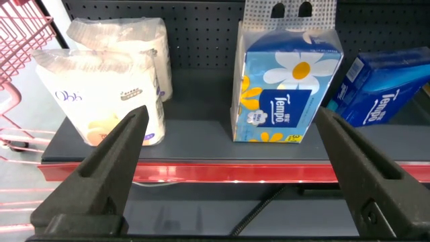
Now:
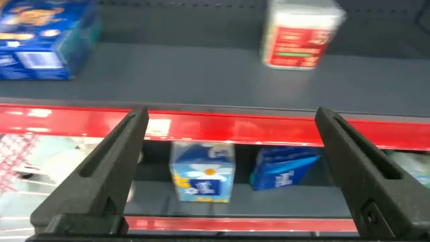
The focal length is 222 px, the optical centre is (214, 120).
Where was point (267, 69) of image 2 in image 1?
out of view
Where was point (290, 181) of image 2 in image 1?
[382, 115]
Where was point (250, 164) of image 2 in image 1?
hidden
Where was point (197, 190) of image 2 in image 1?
[266, 116]
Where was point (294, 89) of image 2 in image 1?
out of view
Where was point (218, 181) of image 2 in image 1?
[306, 92]
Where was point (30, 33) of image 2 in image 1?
out of view
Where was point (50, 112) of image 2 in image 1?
out of view
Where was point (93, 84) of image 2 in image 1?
out of view
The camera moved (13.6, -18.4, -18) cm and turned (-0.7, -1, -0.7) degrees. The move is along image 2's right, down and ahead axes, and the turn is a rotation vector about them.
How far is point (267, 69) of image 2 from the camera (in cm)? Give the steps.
Match in image 1: out of view, so can't triangulate
Depth: about 33.2 cm
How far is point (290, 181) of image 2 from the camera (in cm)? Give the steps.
Match in image 1: (382, 115)
Lens distortion: small
With the camera's turn undone = (382, 115) rotated by (0.7, 1, 0.7) degrees = (388, 114)
Parallax in x = 388 - 290 = 98 px
Pixels from centre = 388 - 214 = 174 px
Depth = (focal length * move right - pixels from centre * move ahead) / parallax = (222 * 13.6 - 174 * (-18)) / 98 = (3019.2 - (-3132)) / 98 = 6151.2 / 98 = 62.8 cm
